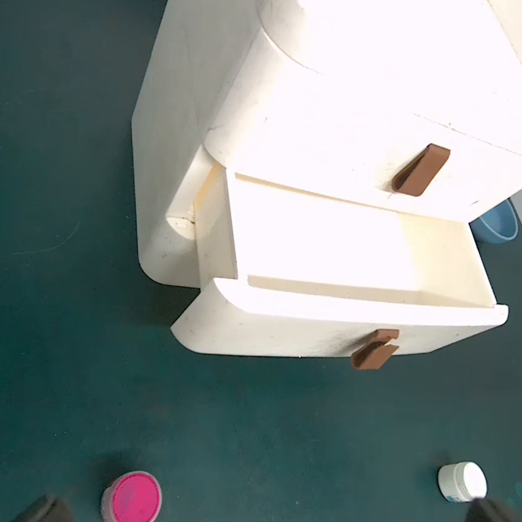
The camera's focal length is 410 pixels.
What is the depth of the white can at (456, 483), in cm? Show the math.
Physical size ≈ 4.7 cm
Edges: (439, 486), (485, 478)
Size in the image = √((485 − 439)² + (486 − 478)²) = 47 px
Depth = focal length × physical size ÷ size in the image = 410 × 4.7 ÷ 47 = 41.0 cm
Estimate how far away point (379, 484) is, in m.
0.389
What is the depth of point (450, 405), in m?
0.476
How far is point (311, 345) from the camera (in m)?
0.281
